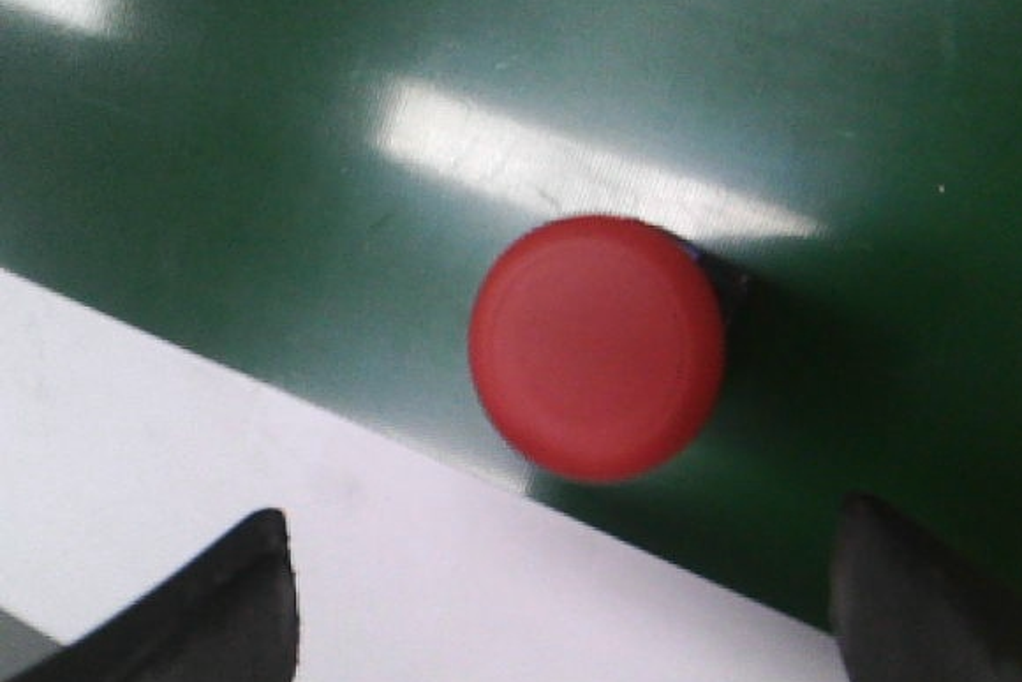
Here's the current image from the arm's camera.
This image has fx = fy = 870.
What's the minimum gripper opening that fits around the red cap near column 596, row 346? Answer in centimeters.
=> To grasp the red cap near column 596, row 346, the gripper must open about 3.5 cm.
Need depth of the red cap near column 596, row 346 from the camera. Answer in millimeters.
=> The camera is separated from the red cap near column 596, row 346 by 112 mm.
